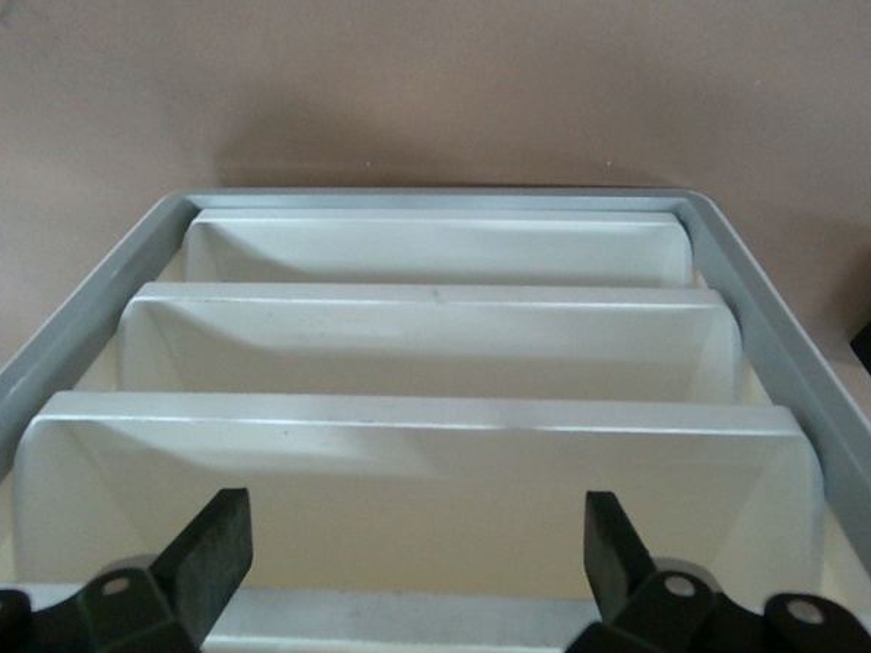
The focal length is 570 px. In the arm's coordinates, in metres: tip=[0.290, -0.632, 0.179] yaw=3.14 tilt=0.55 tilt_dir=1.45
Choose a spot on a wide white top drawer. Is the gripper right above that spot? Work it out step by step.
Wide white top drawer: pixel (421, 617)
Spot straight below the gripper: (428, 449)
Gap right in the picture ≈ 0.004 m
Gap up in the picture ≈ 0.007 m (measured parallel to the ground, though from here the point appears below the landing spot)
Picture right, in the arm's axes = (cos(yaw), sin(yaw)) = (cos(3.14), sin(3.14)) = (-1.000, 0.002)
Picture up, in the arm's axes = (-sin(yaw), cos(yaw)) = (-0.002, -1.000)
Move = gap right * picture right + gap up * picture up = 0.004 * (-1.000, 0.002) + 0.007 * (-0.002, -1.000) = (-0.004, -0.007) m
Goal = tip + move = (0.290, -0.632) + (-0.004, -0.007) = (0.286, -0.639) m
Distance to move = sqrt((-0.004)^2 + (-0.007)^2) = 0.008 m
Lined up (within 0.02 m)? 0.008 < 0.02, so yes
